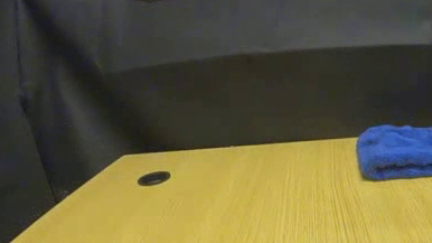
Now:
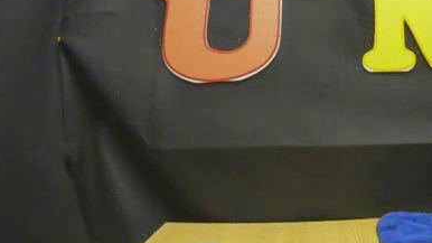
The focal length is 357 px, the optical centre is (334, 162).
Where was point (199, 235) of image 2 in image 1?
[153, 164]
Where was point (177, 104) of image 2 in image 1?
[129, 23]
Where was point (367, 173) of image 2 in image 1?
[345, 84]
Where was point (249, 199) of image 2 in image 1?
[211, 123]
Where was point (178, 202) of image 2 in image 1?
[139, 132]
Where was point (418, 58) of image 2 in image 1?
out of view
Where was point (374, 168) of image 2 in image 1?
[352, 79]
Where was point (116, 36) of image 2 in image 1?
out of view
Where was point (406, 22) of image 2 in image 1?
out of view
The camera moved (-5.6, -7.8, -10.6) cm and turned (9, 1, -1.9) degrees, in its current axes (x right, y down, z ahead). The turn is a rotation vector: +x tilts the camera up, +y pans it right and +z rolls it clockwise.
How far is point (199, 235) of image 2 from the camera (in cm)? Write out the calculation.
Match in image 1: (153, 164)
Lens distortion: too large to triangulate
Depth ≈ 66.1 cm
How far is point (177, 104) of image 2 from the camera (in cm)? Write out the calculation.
Match in image 1: (129, 23)
Lens distortion: too large to triangulate
Depth ≈ 69.3 cm
